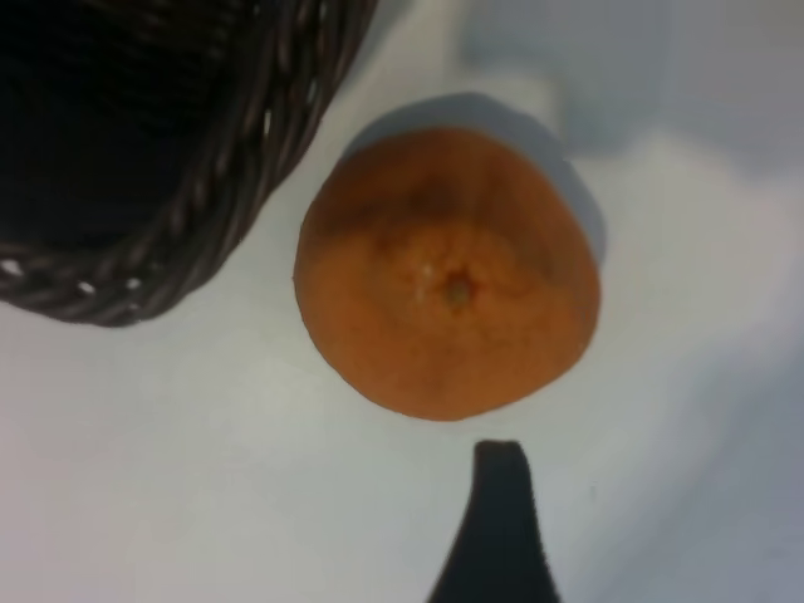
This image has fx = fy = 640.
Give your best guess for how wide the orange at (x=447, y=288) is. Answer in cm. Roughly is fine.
I'd put it at 9 centimeters.
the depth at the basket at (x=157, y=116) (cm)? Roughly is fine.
Close to 22 centimeters.
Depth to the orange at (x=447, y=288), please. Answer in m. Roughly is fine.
The orange at (x=447, y=288) sits about 0.17 meters away.
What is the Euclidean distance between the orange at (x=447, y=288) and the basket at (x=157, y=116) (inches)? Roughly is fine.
Best guess: 5 inches.
